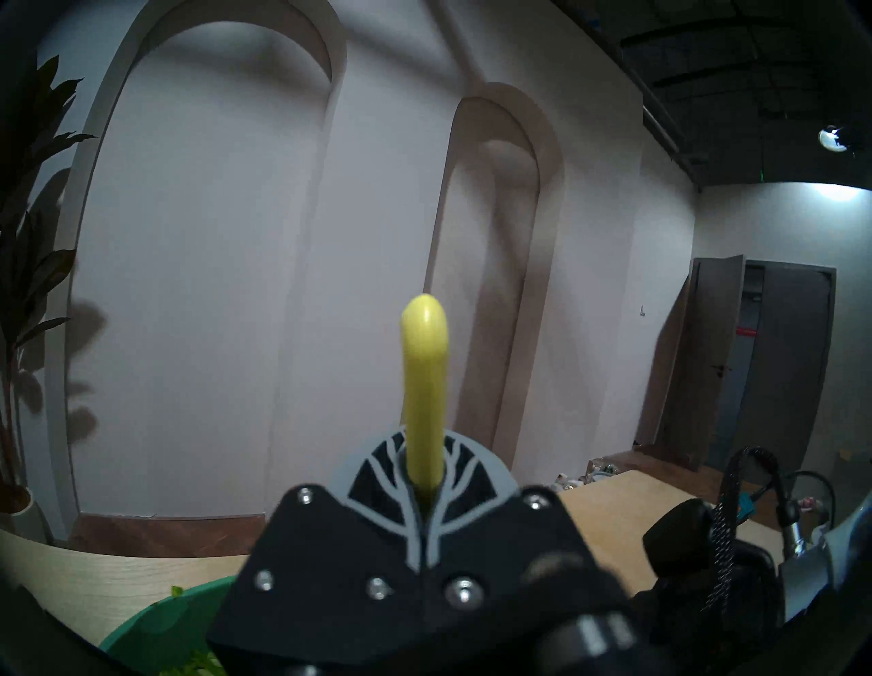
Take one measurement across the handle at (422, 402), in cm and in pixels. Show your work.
Real size ≈ 1.0 cm
Edges: (404, 403), (445, 401)
Apparent size = sqrt((445 - 404)^2 + (403 - 401)^2) = 41 px
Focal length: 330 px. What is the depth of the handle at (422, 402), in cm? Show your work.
Distance from the camera = focal length * real size / apparent size = 330 * 1.0 / 41 = 8.0 cm
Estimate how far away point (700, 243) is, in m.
3.342
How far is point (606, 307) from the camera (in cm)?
217.0
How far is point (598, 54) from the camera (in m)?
1.876
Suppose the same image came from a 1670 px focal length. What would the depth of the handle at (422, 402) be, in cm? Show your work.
Distance from the camera = focal length * real size / apparent size = 1670 * 1.0 / 41 = 40.7 cm
